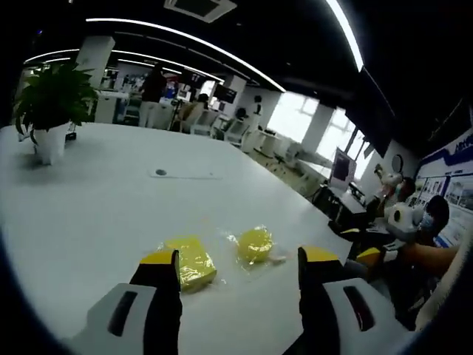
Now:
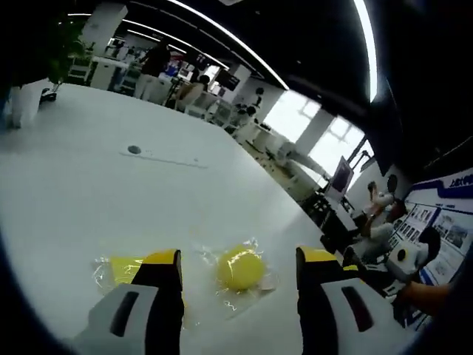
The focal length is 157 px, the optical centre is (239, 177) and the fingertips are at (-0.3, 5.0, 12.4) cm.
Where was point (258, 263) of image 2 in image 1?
[269, 242]
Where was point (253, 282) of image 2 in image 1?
[266, 255]
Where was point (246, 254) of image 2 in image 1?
[257, 234]
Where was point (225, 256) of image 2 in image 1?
[242, 238]
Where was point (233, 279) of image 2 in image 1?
[249, 254]
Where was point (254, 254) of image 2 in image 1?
[265, 236]
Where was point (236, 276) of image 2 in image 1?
[252, 251]
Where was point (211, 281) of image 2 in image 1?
[234, 256]
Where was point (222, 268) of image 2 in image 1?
[241, 246]
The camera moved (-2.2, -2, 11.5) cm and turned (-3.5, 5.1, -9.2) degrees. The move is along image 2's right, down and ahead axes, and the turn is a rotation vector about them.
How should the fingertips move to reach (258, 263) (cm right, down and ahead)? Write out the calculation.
In image 1: (269, 242)
Lens distortion: too large to triangulate
Depth by eye ≈ 25.0 cm
Right of the camera ≈ 3.4 cm
Down from the camera ≈ 15.5 cm
From the fingertips = (right, down, depth) − fingertips = (3.4, 15.5, 25.0) − (-0.3, 5.0, 12.4) = (3.7, 10.5, 12.6) cm
Between the fingers? no
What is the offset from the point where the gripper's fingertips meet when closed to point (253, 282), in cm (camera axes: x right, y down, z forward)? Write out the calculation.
In image 1: (266, 255)
Lens distortion: too large to triangulate
Depth by eye ≈ 21.8 cm
Right of the camera ≈ 2.4 cm
Down from the camera ≈ 17.6 cm
From the fingertips = (right, down, depth) − fingertips = (2.4, 17.6, 21.8) − (-0.3, 5.0, 12.4) = (2.7, 12.6, 9.4) cm
Between the fingers? no
